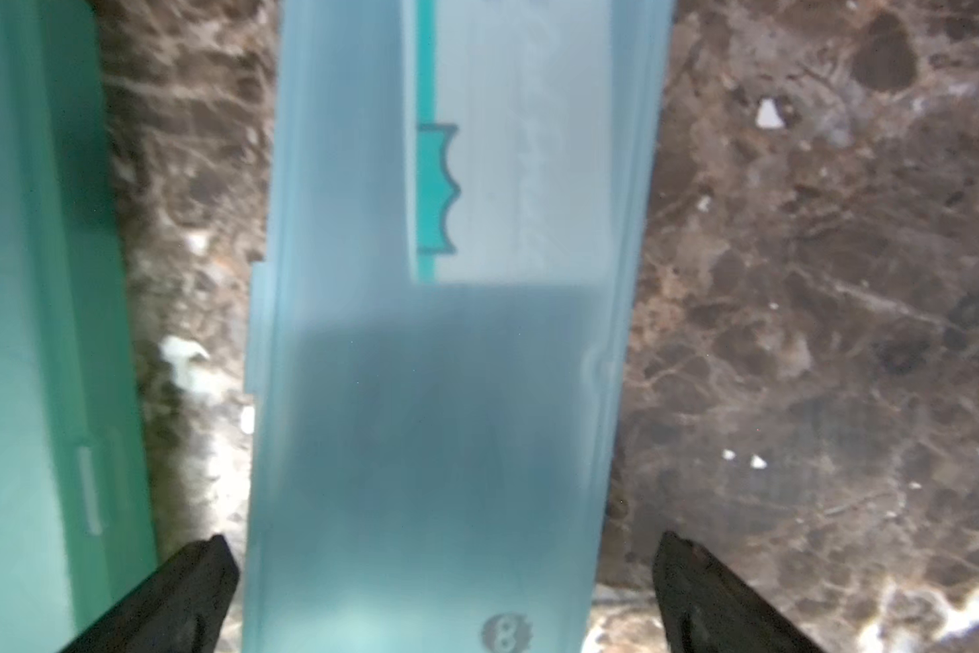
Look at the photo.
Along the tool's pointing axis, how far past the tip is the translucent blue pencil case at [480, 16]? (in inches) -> Approximately 1.3 in
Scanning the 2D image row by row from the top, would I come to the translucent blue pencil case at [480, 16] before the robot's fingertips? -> Yes
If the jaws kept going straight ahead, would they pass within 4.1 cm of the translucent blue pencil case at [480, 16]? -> No
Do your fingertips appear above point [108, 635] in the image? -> Yes
